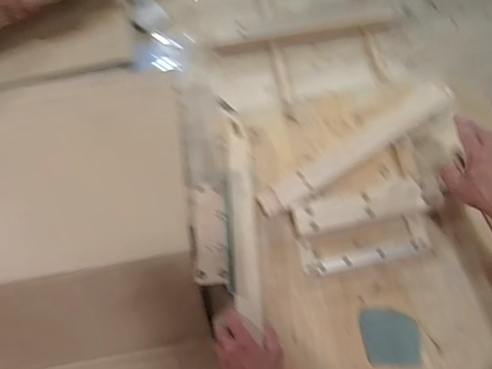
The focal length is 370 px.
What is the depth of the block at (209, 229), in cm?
62.0
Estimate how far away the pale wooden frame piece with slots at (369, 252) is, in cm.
65.0
